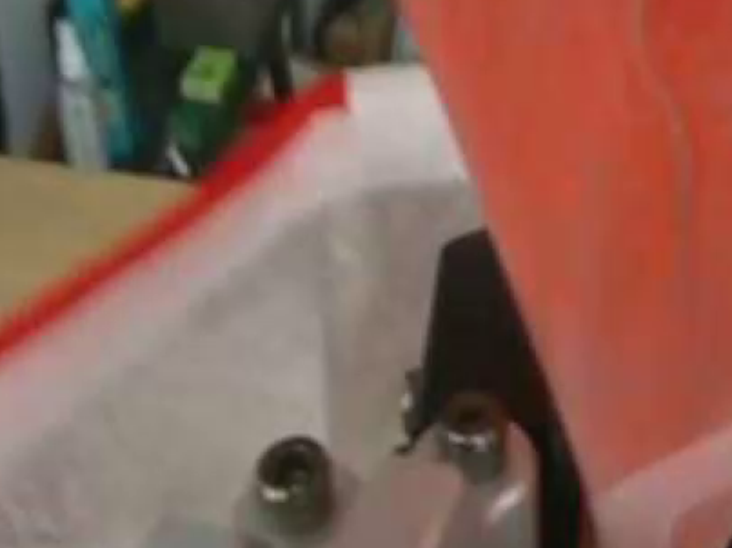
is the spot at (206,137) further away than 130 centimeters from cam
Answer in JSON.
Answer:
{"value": false}
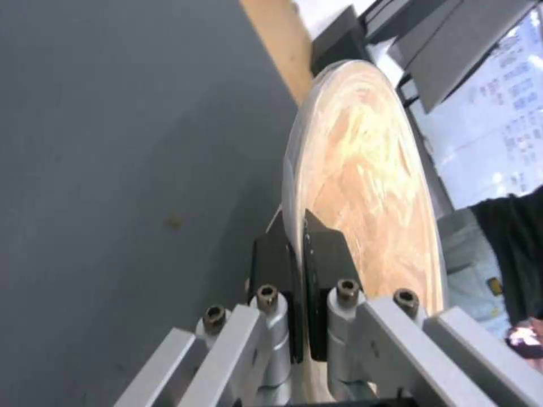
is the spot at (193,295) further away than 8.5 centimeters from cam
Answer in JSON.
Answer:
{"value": true}
